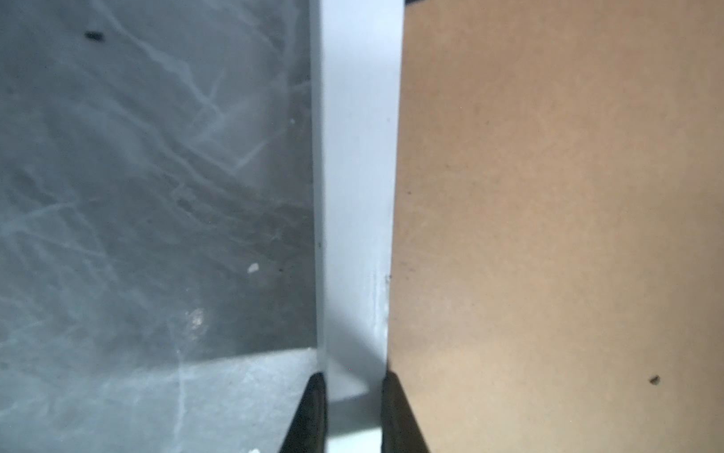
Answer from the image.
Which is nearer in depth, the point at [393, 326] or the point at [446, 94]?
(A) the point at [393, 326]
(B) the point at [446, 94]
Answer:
B
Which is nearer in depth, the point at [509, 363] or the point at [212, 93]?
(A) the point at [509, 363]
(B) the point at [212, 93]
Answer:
B
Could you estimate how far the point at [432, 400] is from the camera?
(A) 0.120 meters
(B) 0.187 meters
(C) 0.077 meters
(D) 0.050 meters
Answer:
A
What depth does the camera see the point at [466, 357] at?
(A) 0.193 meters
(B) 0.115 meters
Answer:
B
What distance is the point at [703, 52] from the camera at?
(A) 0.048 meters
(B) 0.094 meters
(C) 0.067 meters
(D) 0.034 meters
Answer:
B
